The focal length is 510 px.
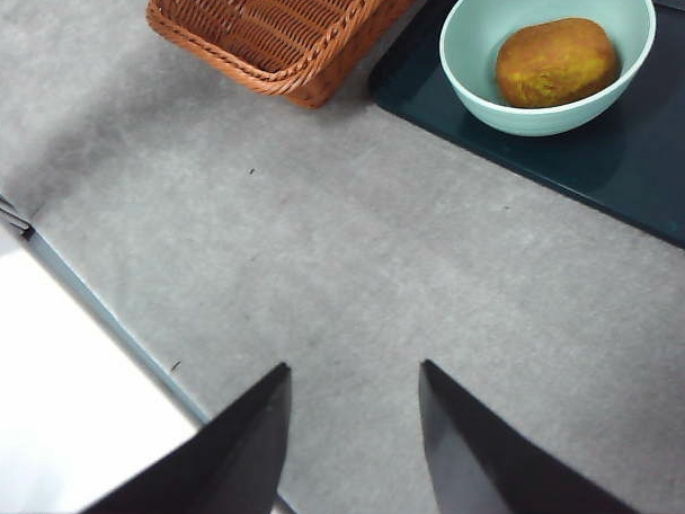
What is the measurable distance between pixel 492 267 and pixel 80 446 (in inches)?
11.93

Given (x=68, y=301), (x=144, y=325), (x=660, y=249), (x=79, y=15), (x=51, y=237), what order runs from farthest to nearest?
(x=79, y=15) > (x=51, y=237) > (x=68, y=301) > (x=144, y=325) > (x=660, y=249)

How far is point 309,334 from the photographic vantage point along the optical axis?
1.103ft

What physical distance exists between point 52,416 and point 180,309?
118mm

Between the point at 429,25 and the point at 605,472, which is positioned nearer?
the point at 605,472

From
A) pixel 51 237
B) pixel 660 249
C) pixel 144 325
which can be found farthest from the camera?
pixel 51 237

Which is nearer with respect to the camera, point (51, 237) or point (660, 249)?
point (660, 249)

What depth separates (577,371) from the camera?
0.28m

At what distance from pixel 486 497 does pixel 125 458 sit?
0.33 m

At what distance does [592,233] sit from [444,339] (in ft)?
0.36

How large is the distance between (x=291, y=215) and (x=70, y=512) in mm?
247

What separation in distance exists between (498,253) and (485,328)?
4.9 cm

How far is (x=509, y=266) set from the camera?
31.2cm

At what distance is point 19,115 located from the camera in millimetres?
527

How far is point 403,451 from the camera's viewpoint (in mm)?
291

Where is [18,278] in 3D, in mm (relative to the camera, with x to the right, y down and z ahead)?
(-272, 18, 434)

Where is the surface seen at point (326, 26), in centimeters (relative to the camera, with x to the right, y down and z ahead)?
(-1.4, -19.5, 43.0)

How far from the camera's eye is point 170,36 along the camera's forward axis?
407 mm

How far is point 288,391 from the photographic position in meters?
0.12

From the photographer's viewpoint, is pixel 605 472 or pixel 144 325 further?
pixel 144 325

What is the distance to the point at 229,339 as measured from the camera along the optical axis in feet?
1.16

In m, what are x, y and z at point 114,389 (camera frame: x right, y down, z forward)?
(-0.161, 0.094, 0.365)

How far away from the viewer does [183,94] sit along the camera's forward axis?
0.46 metres
